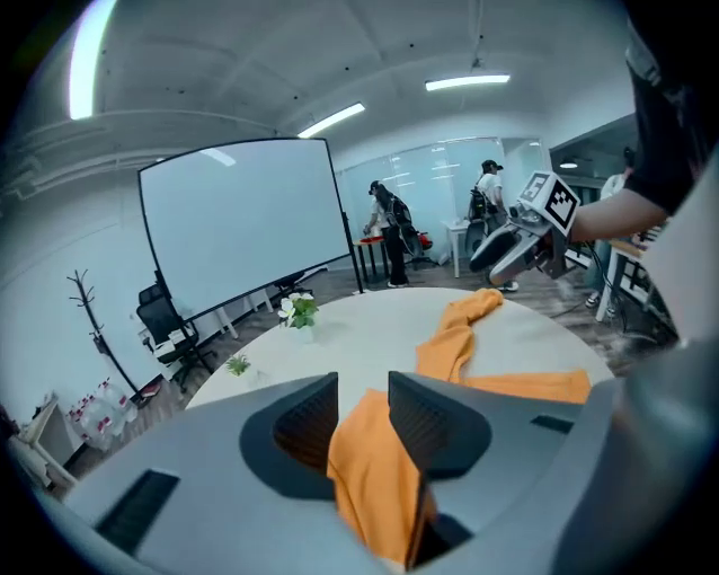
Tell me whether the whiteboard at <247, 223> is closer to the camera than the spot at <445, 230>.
Yes
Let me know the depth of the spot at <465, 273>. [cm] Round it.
It's about 243 cm away.
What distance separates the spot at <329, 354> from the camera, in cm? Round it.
It's roughly 47 cm from the lens.
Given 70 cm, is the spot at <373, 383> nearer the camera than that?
Yes
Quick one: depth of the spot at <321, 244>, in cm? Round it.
Maybe 111 cm.
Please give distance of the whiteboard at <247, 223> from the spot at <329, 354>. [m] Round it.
~0.84 m
